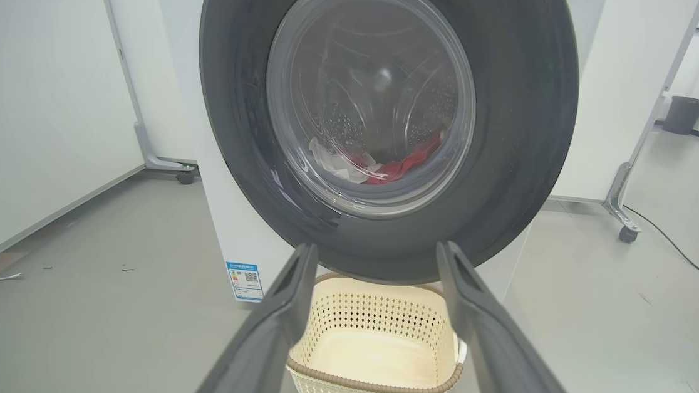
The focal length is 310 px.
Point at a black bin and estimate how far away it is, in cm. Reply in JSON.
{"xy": [685, 111], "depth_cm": 247.0}
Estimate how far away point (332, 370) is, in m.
0.583
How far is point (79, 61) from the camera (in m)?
0.868
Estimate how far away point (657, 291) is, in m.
0.841
